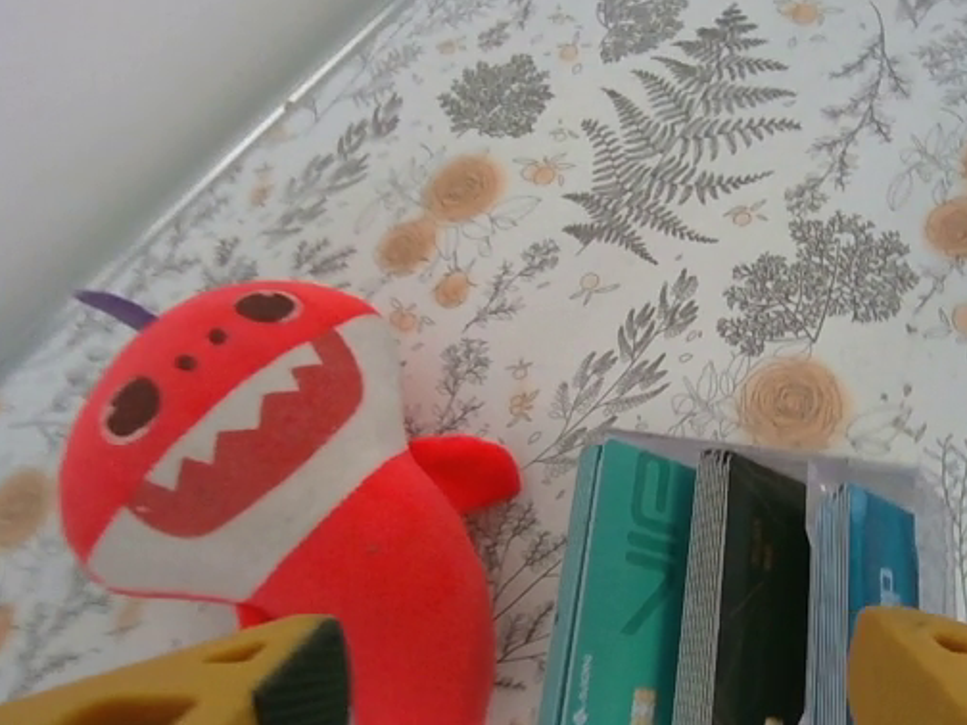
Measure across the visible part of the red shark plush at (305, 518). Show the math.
Physical span ≈ 21.0 cm
Edges: (92, 294), (487, 708)
Span in the image = sqrt((487 - 92)^2 + (708 - 294)^2) = 572 px
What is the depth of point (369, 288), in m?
0.366
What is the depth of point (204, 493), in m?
0.238
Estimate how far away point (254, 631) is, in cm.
8.6
